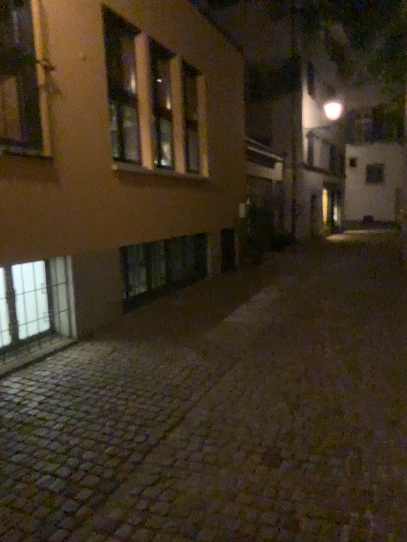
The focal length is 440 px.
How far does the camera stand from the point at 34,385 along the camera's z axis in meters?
3.92

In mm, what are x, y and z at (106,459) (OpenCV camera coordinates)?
(-614, 1237, 2818)

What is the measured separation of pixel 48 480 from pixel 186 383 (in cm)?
155

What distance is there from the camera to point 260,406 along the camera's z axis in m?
3.43

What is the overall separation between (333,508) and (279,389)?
1.49 meters

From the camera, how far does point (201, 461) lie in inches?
108

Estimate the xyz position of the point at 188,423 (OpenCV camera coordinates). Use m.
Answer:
(-0.10, 1.15, 3.22)

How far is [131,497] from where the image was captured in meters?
2.45

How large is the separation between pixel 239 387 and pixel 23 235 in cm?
257

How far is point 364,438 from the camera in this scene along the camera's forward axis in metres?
2.88

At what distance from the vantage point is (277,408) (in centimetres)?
338

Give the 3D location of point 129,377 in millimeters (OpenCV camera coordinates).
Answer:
(-677, 1034, 4094)

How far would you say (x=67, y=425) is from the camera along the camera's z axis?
3.24 m

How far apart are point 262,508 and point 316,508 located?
268mm

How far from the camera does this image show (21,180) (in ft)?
14.3

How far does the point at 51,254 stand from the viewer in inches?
189
